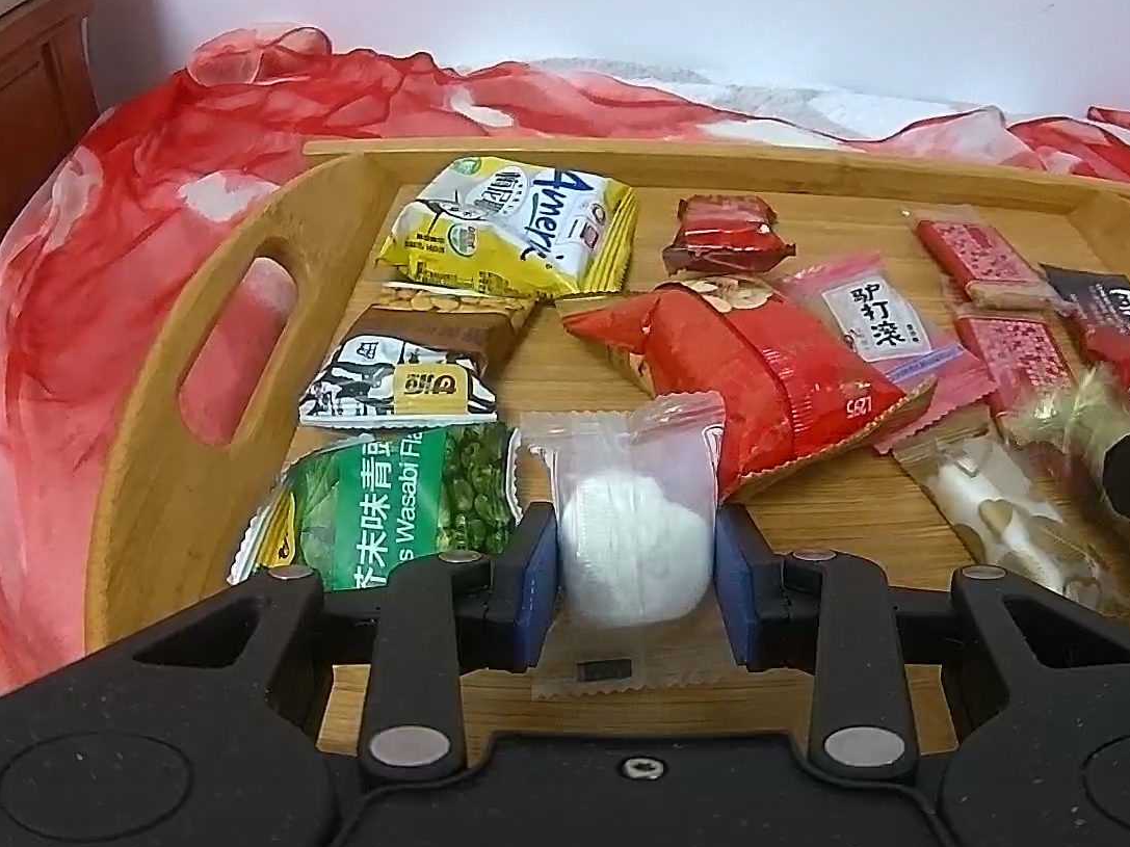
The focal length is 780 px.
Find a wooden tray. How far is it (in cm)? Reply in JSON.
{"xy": [176, 502], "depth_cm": 16.0}
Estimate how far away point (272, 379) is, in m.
0.21
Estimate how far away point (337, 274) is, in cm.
25.2
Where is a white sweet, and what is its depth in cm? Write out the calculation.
Pixel: (632, 549)
Endpoints: (630, 470), (641, 625)
Span in the image = √((641 - 630)² + (625 - 470)²) = 155 px
Actual span ≈ 2.9 cm
Distance = focal length × actual span / span in the image = 780 × 2.9 / 155 = 14.6 cm
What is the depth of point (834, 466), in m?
0.20
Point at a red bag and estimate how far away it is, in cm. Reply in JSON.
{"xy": [799, 398], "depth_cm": 17.4}
